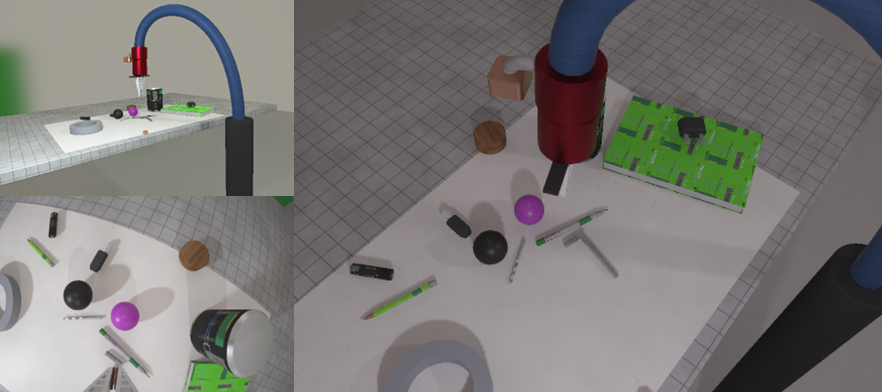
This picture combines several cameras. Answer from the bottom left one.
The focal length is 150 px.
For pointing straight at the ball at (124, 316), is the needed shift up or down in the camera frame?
up
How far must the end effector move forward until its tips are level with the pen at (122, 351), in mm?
around 82 mm
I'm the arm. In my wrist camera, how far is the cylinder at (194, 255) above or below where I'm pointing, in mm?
136 mm up
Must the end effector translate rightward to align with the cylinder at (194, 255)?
yes
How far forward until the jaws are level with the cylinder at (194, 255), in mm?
around 67 mm
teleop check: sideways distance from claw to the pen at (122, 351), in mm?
5 mm right
